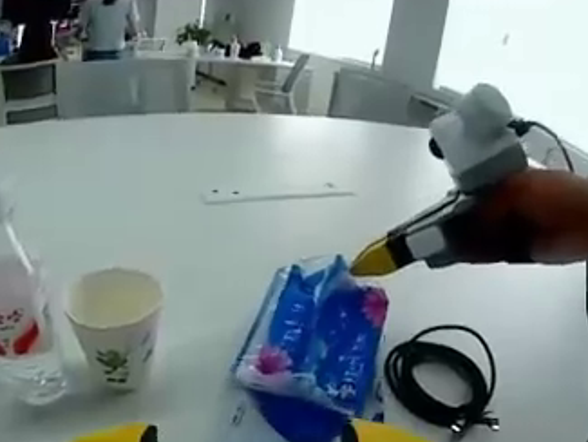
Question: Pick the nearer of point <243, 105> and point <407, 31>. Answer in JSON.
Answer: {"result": "point <407, 31>"}

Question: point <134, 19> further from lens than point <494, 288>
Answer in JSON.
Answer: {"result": true}

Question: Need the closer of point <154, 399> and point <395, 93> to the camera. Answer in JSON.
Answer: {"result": "point <154, 399>"}

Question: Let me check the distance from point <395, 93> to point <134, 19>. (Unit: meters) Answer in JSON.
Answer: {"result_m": 1.99}

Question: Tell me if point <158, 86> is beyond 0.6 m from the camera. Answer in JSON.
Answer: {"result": true}

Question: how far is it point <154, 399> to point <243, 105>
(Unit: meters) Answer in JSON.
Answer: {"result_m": 3.58}

